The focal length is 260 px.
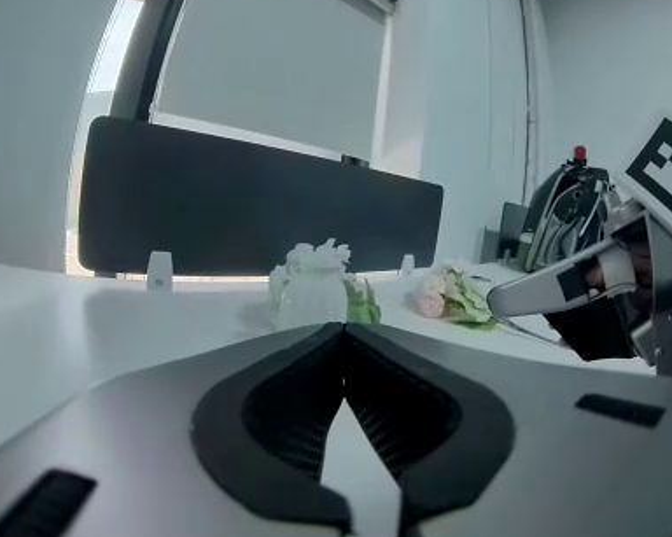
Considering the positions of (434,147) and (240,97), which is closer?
(240,97)

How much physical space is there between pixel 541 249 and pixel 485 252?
33.8 cm

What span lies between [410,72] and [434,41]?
15.0 centimetres

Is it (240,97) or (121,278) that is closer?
(121,278)

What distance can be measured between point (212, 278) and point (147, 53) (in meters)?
0.599

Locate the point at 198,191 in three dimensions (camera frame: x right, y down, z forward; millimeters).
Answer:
(-217, -112, 375)

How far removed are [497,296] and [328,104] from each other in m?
0.757

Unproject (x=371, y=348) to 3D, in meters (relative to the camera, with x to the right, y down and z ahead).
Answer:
(0.012, 0.029, 0.095)

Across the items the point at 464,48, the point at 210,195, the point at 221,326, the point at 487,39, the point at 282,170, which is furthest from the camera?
the point at 487,39

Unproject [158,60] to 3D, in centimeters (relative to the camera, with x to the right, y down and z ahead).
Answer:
(-46.5, -49.7, 45.7)

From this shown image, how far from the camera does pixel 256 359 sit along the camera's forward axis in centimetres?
8.5

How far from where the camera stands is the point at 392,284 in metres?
0.611

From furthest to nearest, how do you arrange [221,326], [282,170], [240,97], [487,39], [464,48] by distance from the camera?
[487,39], [464,48], [240,97], [282,170], [221,326]

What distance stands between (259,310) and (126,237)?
23.2cm

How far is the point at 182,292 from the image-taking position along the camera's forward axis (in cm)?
39.4

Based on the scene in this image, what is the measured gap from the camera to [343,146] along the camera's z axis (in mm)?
782

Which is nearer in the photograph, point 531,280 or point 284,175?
point 531,280

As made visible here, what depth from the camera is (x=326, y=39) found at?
0.626 metres

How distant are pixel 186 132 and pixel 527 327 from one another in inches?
25.85

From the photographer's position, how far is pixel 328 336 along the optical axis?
0.105m

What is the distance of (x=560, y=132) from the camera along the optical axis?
4.094 feet

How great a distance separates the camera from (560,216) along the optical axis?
685mm

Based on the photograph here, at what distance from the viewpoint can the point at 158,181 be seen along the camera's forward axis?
338mm
